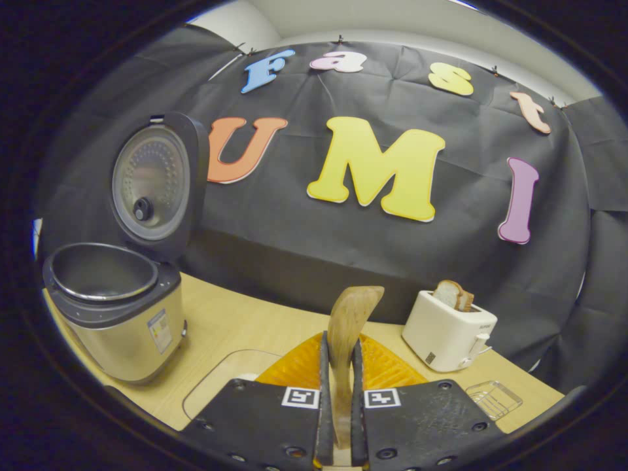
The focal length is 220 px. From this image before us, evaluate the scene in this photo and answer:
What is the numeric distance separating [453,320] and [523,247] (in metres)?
0.41

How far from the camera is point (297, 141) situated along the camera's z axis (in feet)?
2.08

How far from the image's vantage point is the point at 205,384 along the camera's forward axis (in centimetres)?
19.9

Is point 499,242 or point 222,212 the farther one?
point 222,212

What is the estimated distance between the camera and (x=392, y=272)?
0.54m

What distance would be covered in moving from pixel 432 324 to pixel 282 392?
0.45 metres

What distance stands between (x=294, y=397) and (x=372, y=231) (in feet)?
1.73

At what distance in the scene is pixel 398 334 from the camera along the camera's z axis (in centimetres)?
48.6

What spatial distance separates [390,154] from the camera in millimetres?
552

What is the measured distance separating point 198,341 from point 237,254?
36.4cm

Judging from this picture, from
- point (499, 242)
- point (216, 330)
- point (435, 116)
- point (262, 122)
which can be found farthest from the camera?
point (262, 122)

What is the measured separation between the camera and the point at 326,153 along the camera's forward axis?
1.981ft

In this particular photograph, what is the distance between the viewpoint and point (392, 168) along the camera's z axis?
547 mm

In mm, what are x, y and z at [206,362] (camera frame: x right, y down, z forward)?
(-184, 222, 256)

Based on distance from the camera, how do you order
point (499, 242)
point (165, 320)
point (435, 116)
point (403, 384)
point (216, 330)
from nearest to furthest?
point (403, 384), point (165, 320), point (216, 330), point (499, 242), point (435, 116)

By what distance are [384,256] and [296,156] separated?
1.411 ft

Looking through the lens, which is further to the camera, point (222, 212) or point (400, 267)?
point (222, 212)

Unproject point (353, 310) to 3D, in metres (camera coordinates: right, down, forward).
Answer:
(0.021, 0.045, 0.106)

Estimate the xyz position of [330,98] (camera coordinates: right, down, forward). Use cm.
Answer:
(3.8, -56.5, 62.9)

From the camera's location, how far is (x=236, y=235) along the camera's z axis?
0.64 metres

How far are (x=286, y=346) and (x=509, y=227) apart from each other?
2.269 feet

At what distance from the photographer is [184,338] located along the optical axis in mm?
301
